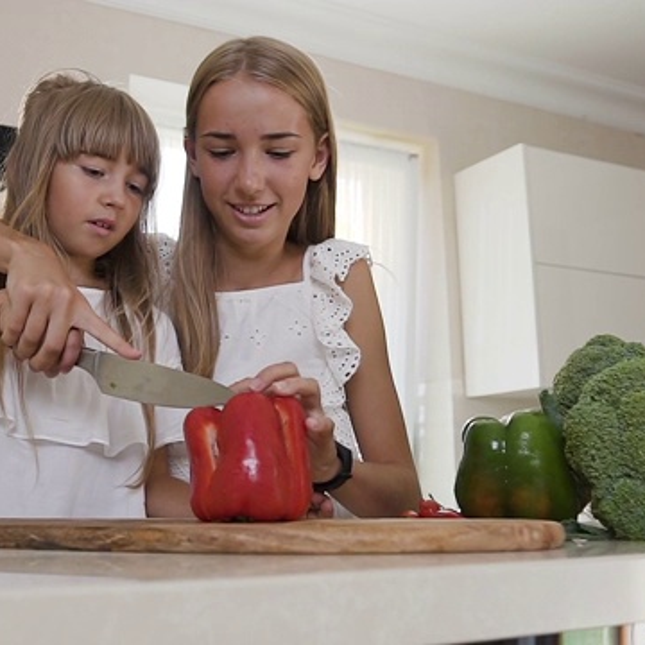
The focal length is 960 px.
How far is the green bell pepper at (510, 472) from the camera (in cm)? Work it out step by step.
Endpoints: (454, 491), (582, 492)
Real size ≈ 10.1 cm
Size in the image = sqrt((582 - 454)^2 + (492 - 491)^2) = 128 px
Depth = focal length * real size / size in the image = 960 * 10.1 / 128 = 75.8 cm
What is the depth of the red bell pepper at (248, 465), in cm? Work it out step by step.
Endpoints: (185, 442), (308, 443)
Real size ≈ 8.8 cm
Size in the image = sqrt((308 - 185)^2 + (443 - 442)^2) = 123 px
Depth = focal length * real size / size in the image = 960 * 8.8 / 123 = 68.7 cm
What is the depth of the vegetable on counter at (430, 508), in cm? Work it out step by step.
Endpoints: (405, 514), (462, 514)
Real size ≈ 4.4 cm
Size in the image = 462 - 405 = 57 px
Depth = focal length * real size / size in the image = 960 * 4.4 / 57 = 74.1 cm
